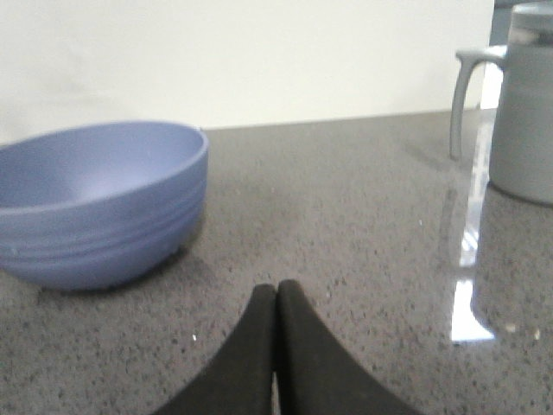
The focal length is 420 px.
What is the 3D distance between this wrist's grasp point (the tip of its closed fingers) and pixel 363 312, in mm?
120

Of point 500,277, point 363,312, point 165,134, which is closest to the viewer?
point 363,312

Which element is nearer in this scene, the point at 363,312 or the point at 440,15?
the point at 363,312

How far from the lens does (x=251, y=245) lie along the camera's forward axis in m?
0.291

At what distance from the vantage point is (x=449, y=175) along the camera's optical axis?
1.239ft

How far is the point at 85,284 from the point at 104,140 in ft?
0.442

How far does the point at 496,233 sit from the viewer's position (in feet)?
0.941

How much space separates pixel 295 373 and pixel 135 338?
17.0cm

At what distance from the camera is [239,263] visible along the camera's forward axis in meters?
0.273

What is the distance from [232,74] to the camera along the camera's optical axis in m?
0.541

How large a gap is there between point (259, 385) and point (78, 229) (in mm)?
162

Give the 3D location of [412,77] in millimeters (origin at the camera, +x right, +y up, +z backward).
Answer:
(174, 159, -558)

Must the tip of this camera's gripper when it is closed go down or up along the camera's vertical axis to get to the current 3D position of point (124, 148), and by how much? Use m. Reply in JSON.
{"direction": "up", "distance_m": 0.070}

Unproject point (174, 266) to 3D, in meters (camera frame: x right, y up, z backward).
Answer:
(-0.069, -0.044, -0.275)

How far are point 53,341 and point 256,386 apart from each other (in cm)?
19.6

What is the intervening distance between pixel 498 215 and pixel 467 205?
2.4 centimetres

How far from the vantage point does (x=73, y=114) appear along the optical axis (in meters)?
0.548

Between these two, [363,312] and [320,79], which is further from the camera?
[320,79]

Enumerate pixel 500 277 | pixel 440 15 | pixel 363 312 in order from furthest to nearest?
pixel 440 15 > pixel 500 277 > pixel 363 312

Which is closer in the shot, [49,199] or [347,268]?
[347,268]

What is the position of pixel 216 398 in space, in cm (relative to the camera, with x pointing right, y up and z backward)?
(-1.0, -3.0, -6.5)

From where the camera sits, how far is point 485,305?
0.224 meters

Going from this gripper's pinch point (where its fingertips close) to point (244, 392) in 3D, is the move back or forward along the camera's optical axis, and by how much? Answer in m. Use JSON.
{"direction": "back", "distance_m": 0.051}

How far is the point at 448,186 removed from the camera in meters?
0.357

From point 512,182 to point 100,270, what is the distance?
29.5 cm

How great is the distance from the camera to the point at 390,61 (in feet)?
1.794

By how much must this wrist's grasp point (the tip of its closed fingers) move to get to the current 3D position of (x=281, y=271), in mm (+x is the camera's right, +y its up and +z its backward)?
(0, -14, -145)
